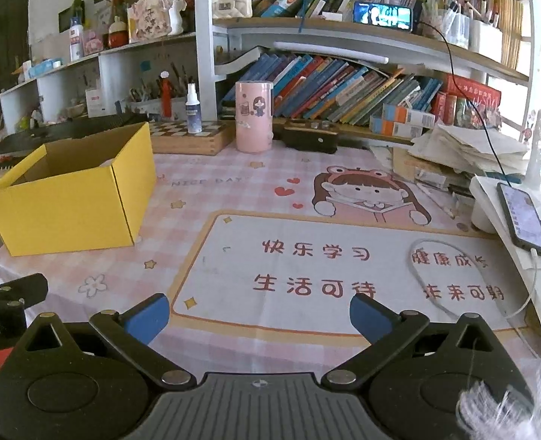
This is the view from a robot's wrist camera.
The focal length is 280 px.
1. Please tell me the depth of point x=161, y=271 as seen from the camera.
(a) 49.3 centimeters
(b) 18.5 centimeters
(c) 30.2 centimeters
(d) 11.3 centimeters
(c) 30.2 centimeters
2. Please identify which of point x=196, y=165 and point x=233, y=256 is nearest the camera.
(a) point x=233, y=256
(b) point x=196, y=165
(a) point x=233, y=256
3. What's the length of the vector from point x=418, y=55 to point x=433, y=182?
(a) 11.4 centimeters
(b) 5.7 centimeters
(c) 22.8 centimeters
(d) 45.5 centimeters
(d) 45.5 centimeters
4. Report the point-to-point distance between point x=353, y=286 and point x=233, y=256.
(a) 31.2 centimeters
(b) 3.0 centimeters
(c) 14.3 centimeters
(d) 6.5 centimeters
(c) 14.3 centimeters
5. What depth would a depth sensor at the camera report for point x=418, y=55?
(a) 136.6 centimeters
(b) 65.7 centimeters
(b) 65.7 centimeters
